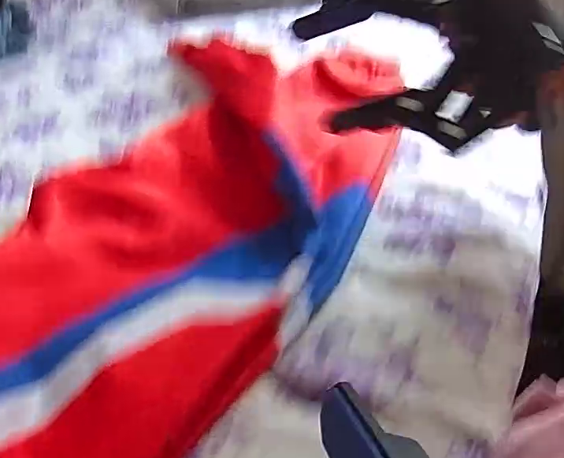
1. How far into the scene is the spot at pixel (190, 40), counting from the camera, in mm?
About 590 mm
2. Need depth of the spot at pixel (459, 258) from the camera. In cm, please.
About 32.1 cm
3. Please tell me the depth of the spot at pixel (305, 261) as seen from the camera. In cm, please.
About 28.7 cm
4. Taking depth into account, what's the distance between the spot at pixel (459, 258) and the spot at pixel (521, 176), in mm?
About 163 mm
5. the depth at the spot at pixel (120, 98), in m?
About 0.454 m
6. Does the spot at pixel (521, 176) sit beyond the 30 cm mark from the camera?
Yep
